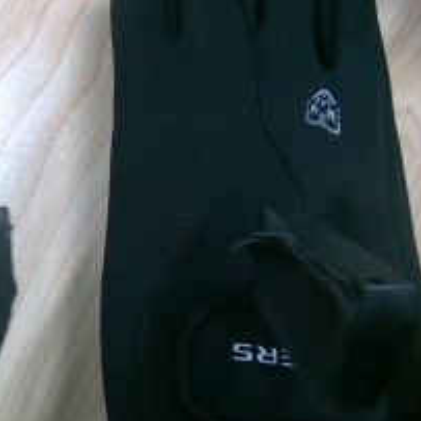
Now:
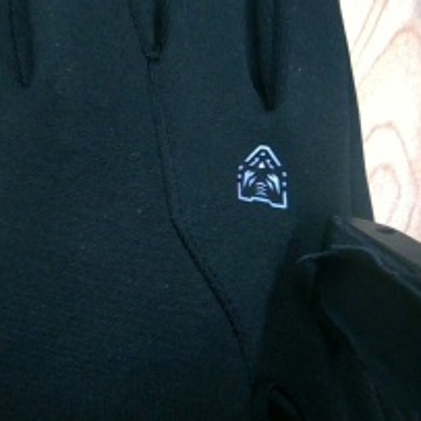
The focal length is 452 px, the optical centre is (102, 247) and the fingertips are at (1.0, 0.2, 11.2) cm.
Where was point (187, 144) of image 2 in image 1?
[274, 82]
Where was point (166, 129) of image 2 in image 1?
[261, 73]
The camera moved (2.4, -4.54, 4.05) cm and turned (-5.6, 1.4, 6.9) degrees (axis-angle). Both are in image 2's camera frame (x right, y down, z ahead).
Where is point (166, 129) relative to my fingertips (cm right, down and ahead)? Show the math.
Same point in image 1: (261, 73)
Lens distortion: small
Corrected for the turn = (261, 73) rotated by (5.6, -1.4, -6.9) degrees = (230, 4)
Parallax in y = 4 - 129 = -125 px
Pixels from centre = 4 - 247 = -243 px
Depth = (focal length * move down - pixels from centre * move ahead) / parallax = (452 * (-4.54) - (-243) * 4.05) / (-125) = (-2052.08 - (-984.15)) / (-125) = -1067.93 / (-125) = 8.5 cm
Right of the camera = (x - centre x) * depth / focal length = (166 - 102) * 8.5 / 452 = 1.2 cm
Down from the camera = (y - centre y) * depth / focal length = (129 - 247) * 8.5 / 452 = -2.2 cm
Offset = (right, down, depth) - fingertips = (1.2, -2.2, 8.5) - (1.0, 0.2, 11.2) = (0.2, -2.4, -2.7) cm
Between the fingers? no
